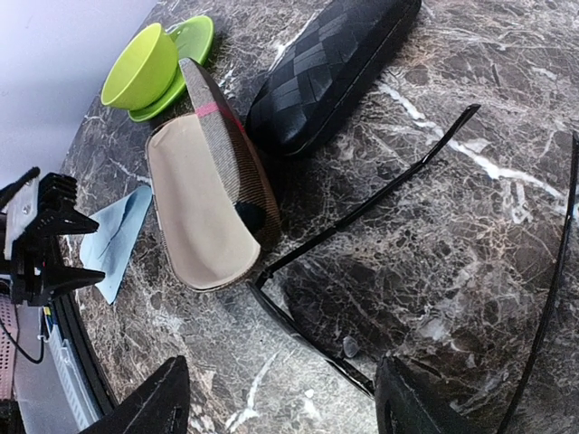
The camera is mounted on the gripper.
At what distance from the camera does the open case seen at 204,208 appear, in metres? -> 0.214 m.
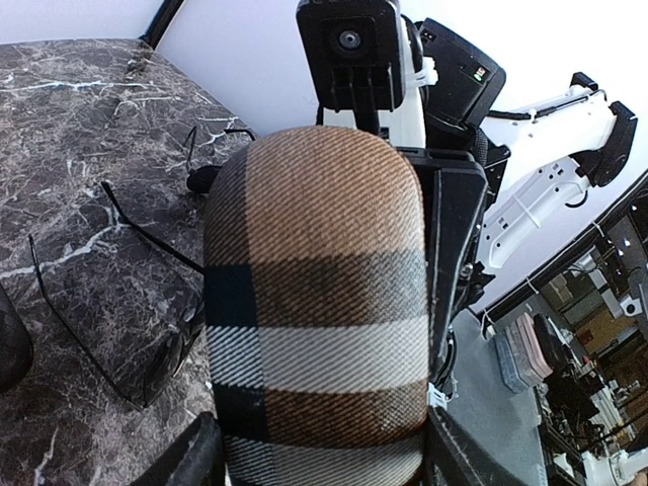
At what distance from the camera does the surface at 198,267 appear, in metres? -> 0.320 m.
